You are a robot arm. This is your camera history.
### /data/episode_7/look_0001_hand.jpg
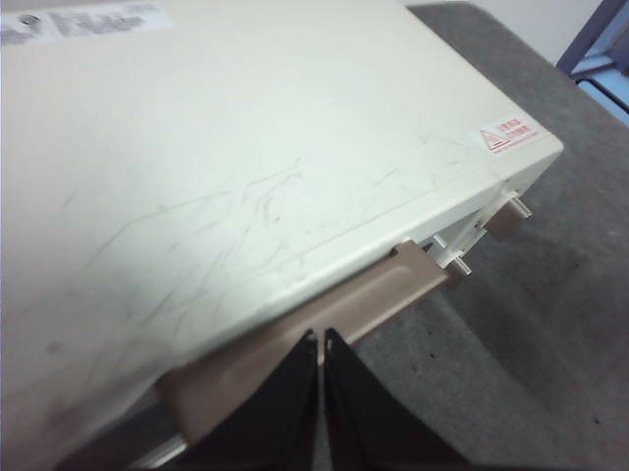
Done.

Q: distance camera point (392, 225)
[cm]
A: 21.0
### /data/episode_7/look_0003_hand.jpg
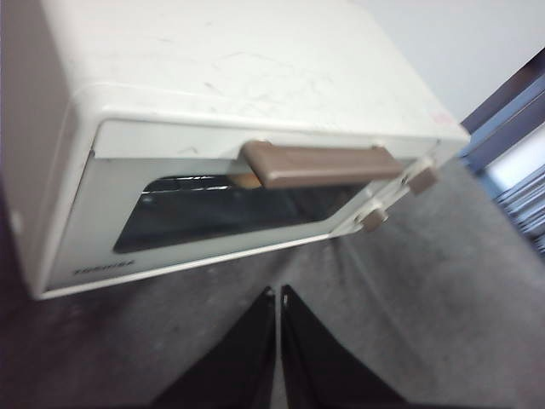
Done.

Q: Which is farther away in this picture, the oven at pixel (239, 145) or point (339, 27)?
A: point (339, 27)
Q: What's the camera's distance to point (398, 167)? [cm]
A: 28.5
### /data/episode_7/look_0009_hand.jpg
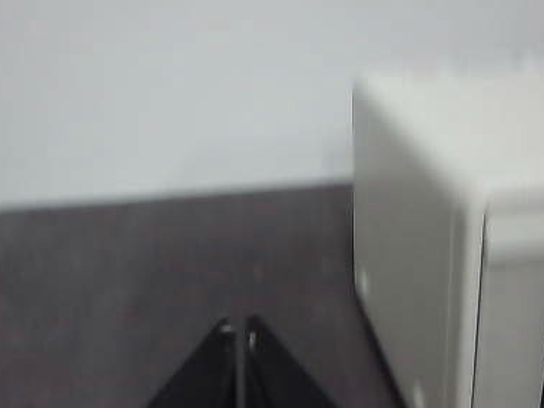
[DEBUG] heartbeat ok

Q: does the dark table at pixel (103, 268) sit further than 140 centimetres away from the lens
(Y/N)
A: N
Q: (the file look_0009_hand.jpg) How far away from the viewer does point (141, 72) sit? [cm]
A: 71.8
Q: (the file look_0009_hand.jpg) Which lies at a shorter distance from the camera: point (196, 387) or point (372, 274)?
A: point (196, 387)
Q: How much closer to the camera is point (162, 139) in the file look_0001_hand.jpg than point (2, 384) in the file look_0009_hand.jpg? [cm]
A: 28.4
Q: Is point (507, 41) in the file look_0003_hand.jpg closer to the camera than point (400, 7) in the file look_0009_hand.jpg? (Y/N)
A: N
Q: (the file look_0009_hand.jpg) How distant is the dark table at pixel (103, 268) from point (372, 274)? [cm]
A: 30.0
